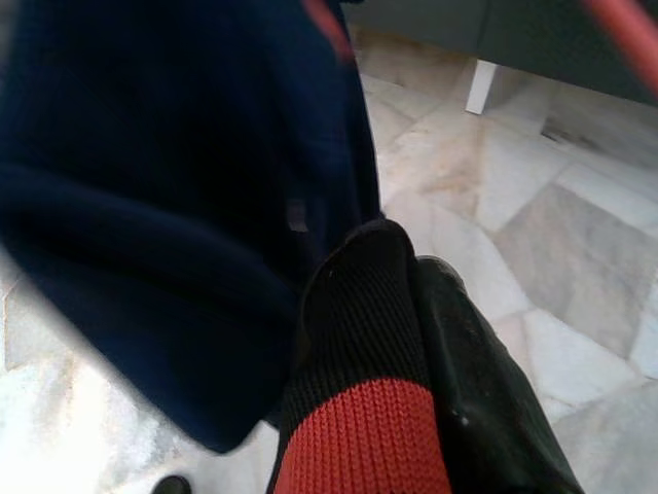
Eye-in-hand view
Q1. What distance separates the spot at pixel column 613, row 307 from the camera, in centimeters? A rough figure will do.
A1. 73 cm

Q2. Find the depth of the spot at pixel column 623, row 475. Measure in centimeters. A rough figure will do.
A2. 60 cm

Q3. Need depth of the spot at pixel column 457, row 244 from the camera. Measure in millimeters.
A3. 823 mm

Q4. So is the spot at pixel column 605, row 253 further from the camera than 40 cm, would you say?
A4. yes

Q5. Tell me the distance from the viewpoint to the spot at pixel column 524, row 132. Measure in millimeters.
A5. 928 mm

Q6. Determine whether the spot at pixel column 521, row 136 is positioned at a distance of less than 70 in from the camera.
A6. yes

